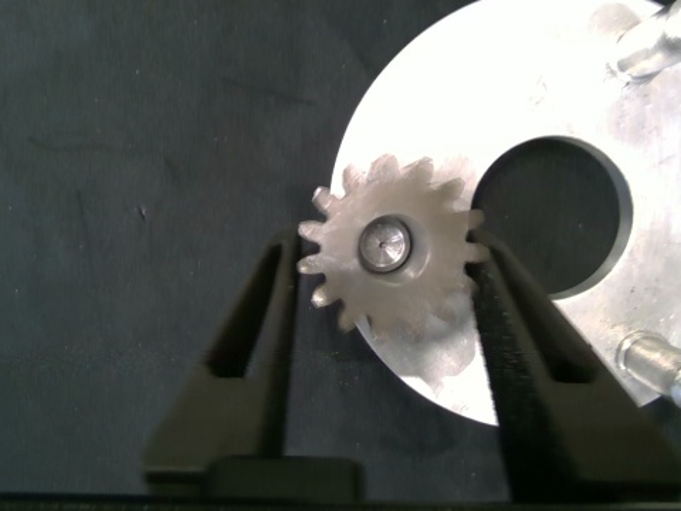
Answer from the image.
Estimate how far from the lens the gear is. I need it in cm. Number only.
11.9
